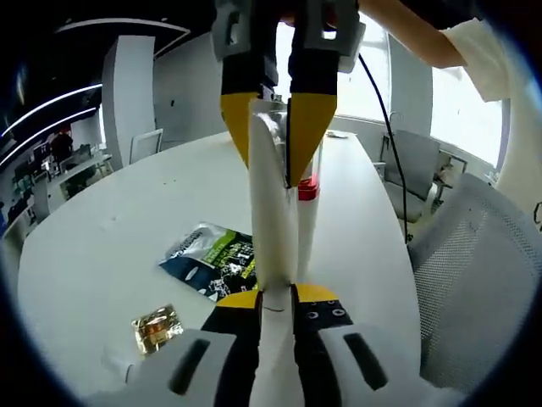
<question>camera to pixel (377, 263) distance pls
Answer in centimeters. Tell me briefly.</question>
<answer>21.5 cm.</answer>
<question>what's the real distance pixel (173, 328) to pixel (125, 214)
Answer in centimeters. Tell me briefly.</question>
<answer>About 32.9 cm apart.</answer>
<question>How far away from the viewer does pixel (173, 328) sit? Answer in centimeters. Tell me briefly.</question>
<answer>Roughly 13.2 cm from the viewpoint.</answer>
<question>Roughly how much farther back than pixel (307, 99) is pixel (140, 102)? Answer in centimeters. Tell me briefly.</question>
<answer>Roughly 172.2 cm.</answer>
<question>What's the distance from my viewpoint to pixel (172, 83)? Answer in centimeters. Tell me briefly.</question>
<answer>236.2 cm or so.</answer>
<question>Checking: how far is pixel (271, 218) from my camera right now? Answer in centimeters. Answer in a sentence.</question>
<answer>Pixel (271, 218) sits about 8.7 cm away.</answer>
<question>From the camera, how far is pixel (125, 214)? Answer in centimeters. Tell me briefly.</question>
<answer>Somewhere near 31.8 cm.</answer>
